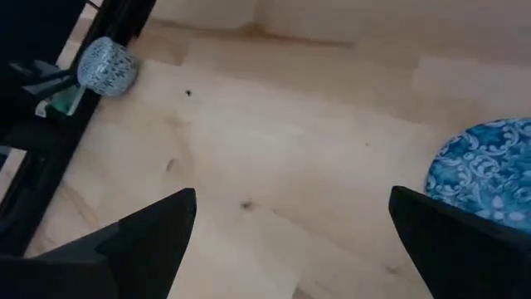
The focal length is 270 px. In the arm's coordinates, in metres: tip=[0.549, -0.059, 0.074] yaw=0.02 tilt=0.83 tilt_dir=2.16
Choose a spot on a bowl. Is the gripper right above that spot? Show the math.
Bowl: at (485, 170)
Spot straight below the gripper: (342, 211)
Offset right in the image ≈ 0.069 m
Offset up in the image ≈ 0.010 m
Image right, in the arm's axes = (cos(yaw), sin(yaw)) = (cos(0.02), sin(0.02)) = (1.000, 0.020)
Image up, in the arm's axes = (-sin(yaw), cos(yaw)) = (-0.020, 1.000)
Move = offset right × image right + offset up × image up = 0.069 × (1.000, 0.020) + 0.010 × (-0.020, 1.000) = (0.069, 0.011) m
New position = tip + move = (0.549, -0.059) + (0.069, 0.011) = (0.618, -0.048) m
Length of the move = √(0.069² + 0.011²) = 0.070 m
Lined up (within 0.02 m)? 0.070 ≥ 0.02, so no
